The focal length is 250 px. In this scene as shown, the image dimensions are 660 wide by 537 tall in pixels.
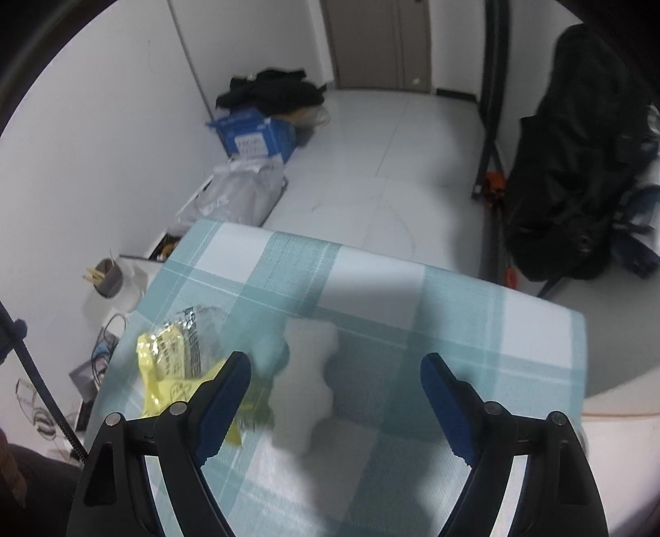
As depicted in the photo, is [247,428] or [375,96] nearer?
[247,428]

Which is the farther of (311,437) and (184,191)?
(184,191)

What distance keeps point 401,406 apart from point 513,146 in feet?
3.214

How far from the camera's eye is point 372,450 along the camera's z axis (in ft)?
0.438

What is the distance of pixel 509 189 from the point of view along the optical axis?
1.261ft

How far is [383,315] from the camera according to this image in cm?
17.9

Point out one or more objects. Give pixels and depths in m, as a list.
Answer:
- wrapper [173,368]: 0.156 m
- tablecloth [516,351]: 0.145 m
- crumpled white tissue [305,388]: 0.143 m

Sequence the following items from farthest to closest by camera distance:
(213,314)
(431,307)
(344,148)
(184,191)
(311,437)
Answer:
(344,148) → (184,191) → (213,314) → (431,307) → (311,437)

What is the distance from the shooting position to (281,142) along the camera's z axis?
3.353 ft

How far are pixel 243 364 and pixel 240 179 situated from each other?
0.931 m

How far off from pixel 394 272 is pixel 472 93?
225.2 cm

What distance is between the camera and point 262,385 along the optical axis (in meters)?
0.166

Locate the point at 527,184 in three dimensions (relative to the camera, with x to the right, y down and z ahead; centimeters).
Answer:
(28.8, -15.2, 27.7)

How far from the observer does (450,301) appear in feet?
0.575

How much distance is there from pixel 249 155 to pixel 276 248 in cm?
107.9

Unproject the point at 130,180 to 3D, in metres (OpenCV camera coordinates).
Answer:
(-0.737, -0.378, 0.635)

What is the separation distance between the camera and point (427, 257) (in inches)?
28.10

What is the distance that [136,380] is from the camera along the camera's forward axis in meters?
0.176
